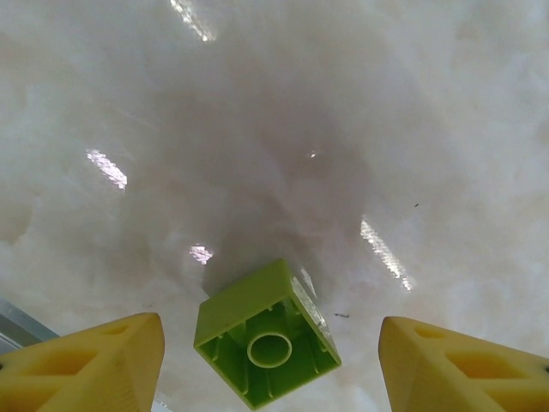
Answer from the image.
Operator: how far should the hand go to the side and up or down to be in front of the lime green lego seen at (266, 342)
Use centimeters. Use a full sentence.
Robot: Before approaching the lime green lego seen at (266, 342), the arm must first move 0 cm left and 1 cm down.
